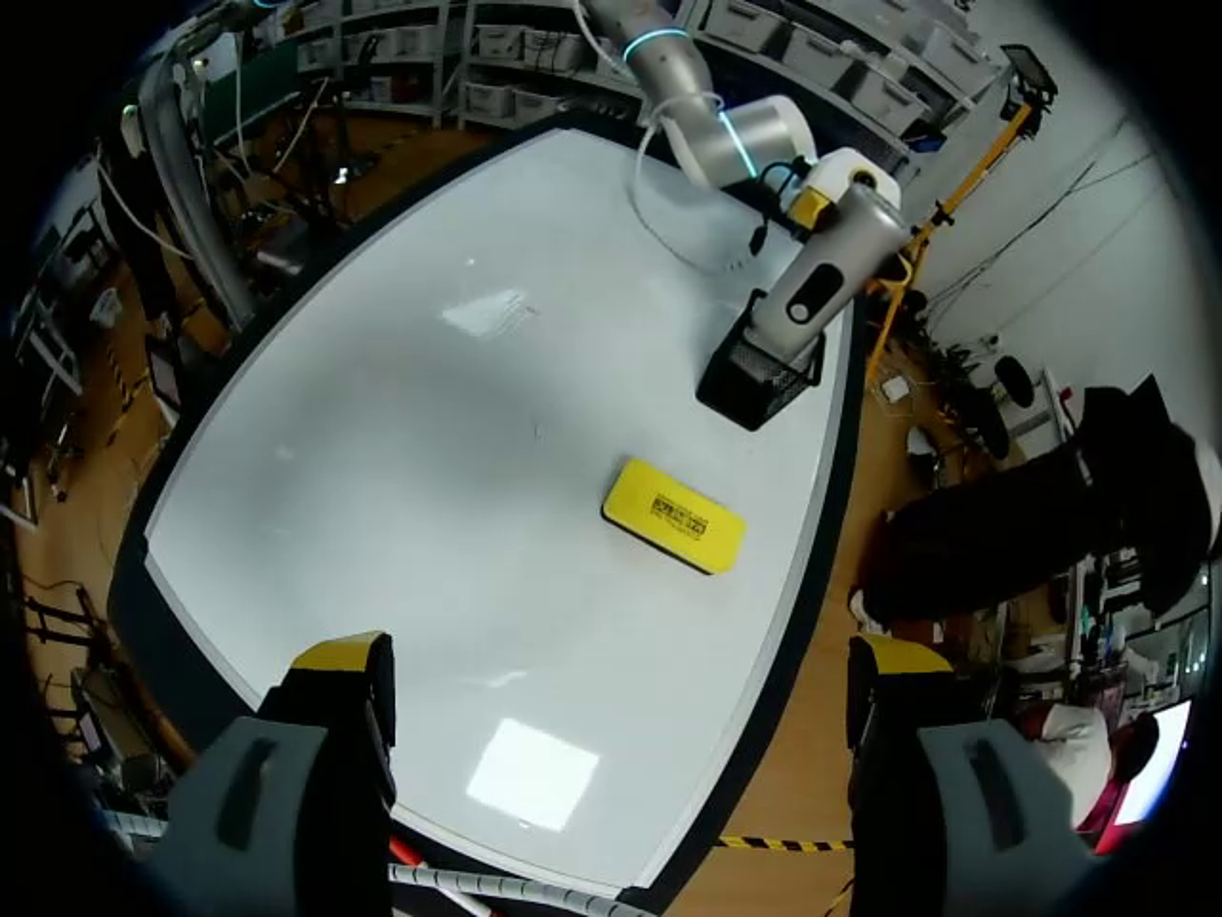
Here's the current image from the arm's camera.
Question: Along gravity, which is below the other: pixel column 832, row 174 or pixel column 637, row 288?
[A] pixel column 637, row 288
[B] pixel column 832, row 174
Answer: A

